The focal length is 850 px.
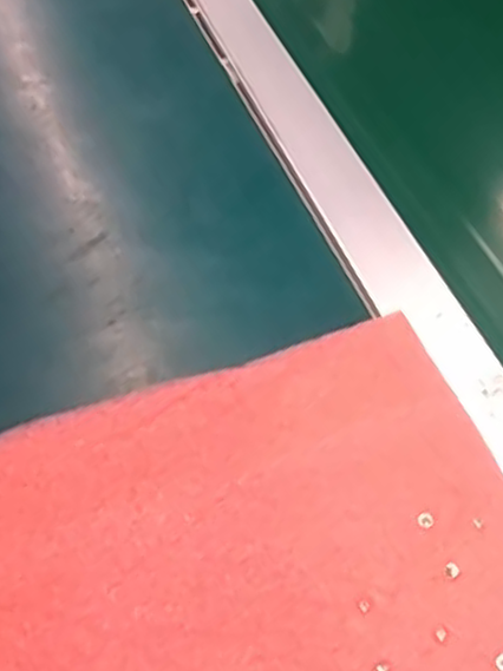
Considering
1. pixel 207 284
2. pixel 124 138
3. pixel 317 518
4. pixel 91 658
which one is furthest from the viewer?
pixel 124 138

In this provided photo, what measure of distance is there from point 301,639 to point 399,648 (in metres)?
0.032

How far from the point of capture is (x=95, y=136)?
0.471 m

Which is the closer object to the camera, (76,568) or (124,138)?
(76,568)

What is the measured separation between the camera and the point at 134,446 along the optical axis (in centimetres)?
33.0

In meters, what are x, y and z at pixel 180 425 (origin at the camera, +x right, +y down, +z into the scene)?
(-0.027, 0.034, 0.335)

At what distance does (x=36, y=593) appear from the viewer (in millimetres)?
296

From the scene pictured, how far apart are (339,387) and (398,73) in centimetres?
111.8

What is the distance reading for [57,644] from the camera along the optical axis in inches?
11.25

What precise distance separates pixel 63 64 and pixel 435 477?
1.135 ft

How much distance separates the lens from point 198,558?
30.3cm

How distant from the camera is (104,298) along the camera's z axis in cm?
39.1

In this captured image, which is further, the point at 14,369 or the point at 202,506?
the point at 14,369

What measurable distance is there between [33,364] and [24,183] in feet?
0.391

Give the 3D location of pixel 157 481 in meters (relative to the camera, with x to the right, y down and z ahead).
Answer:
(-0.033, 0.052, 0.320)

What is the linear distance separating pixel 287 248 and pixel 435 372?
0.096m

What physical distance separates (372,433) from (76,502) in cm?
11.2

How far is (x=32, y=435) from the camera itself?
0.333 metres

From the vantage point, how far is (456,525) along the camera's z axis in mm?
310

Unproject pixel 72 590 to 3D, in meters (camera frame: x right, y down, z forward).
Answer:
(-0.058, 0.083, 0.296)

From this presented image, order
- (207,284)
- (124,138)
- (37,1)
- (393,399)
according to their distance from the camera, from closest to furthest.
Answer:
(393,399) < (207,284) < (124,138) < (37,1)

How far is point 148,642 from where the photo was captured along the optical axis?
0.286 m

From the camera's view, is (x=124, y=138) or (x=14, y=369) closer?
(x=14, y=369)
